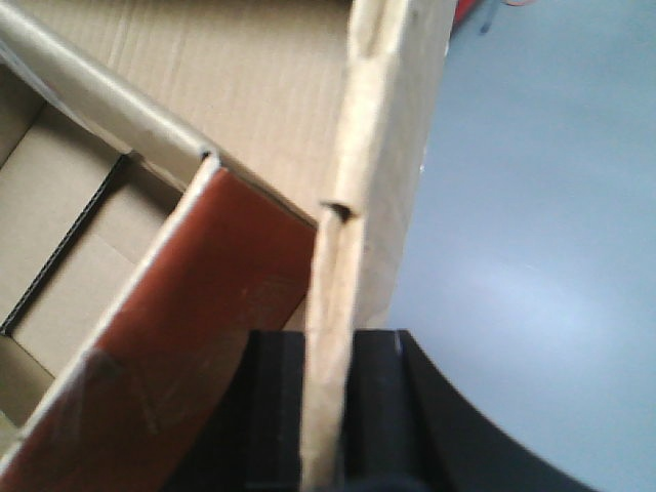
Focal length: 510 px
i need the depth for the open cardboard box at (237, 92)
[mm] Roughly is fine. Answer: Its depth is about 283 millimeters.
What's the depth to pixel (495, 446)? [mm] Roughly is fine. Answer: 70 millimeters or so.
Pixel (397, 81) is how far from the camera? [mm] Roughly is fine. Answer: Roughly 101 millimeters.
